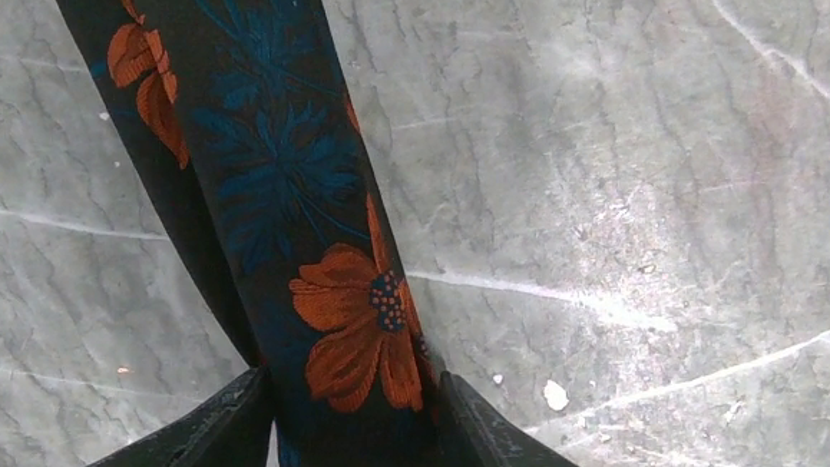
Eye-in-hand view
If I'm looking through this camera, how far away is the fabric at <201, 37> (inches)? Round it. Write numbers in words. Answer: five inches
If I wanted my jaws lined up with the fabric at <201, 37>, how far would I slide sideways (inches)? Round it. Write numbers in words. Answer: left: one inch
